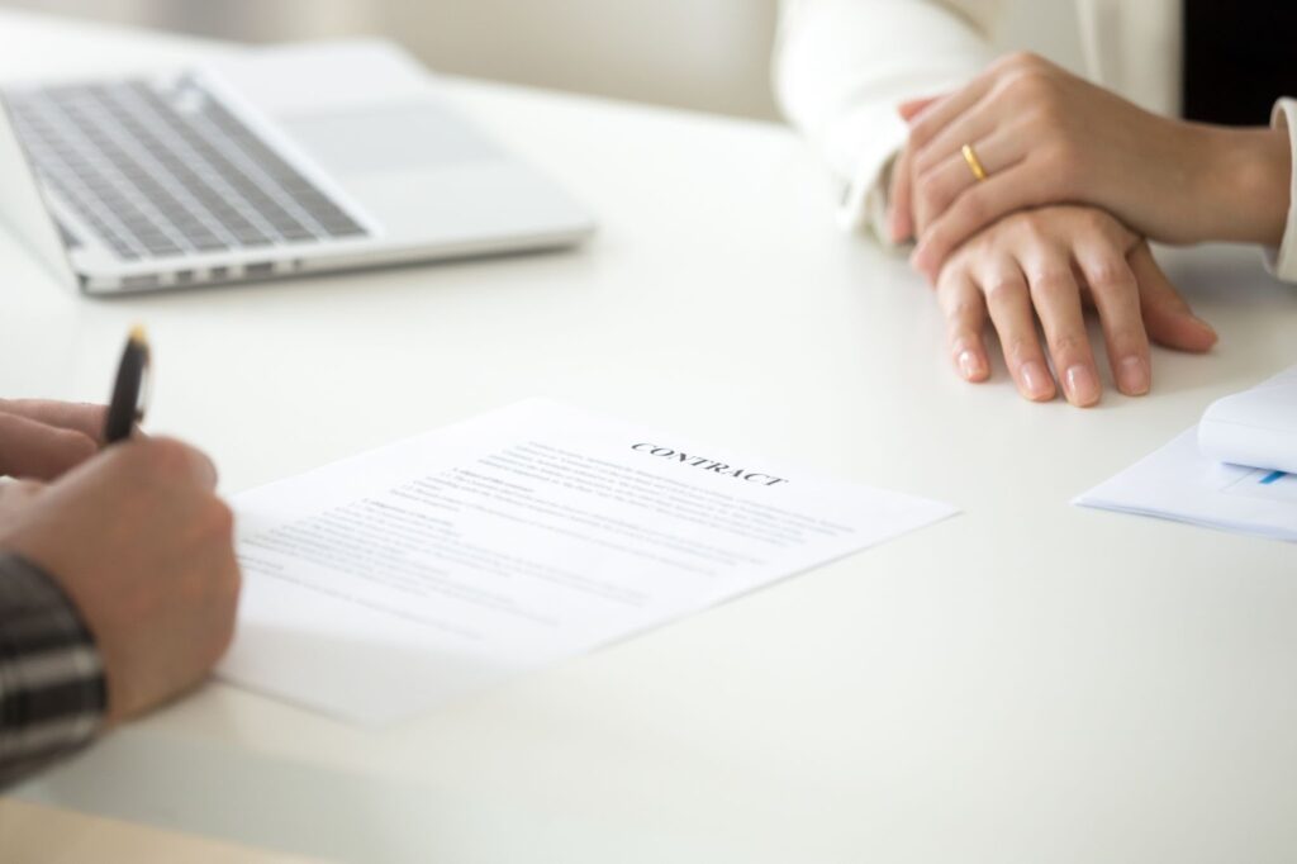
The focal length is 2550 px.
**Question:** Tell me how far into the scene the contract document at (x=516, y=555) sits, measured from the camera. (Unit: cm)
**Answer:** approx. 95.5 centimetres

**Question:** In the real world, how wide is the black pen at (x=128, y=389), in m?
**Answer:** approx. 0.012 metres

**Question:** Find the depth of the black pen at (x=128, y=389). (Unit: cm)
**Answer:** approx. 89.4 centimetres

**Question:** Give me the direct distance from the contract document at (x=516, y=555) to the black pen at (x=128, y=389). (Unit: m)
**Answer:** approx. 0.158 metres

